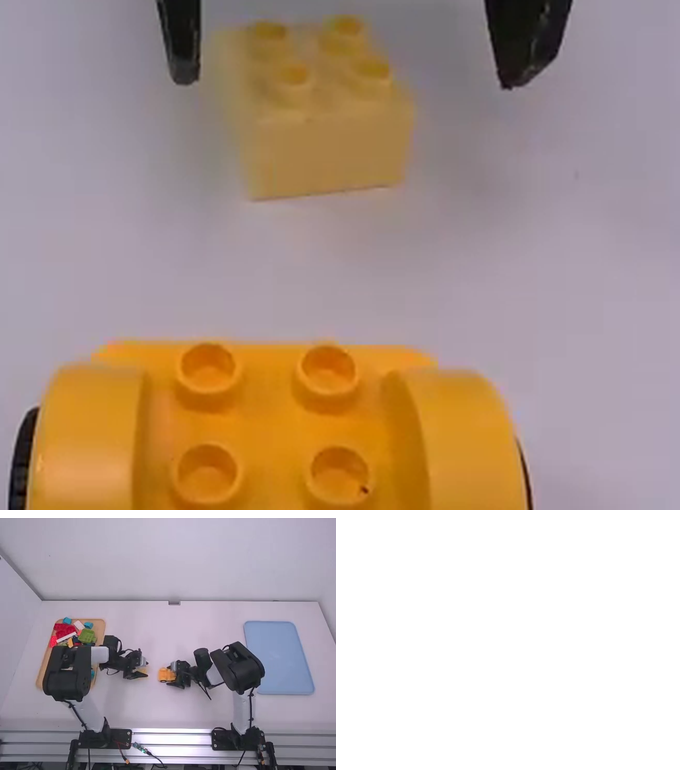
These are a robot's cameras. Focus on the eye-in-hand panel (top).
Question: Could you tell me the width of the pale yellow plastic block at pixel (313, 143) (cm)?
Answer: 3.7

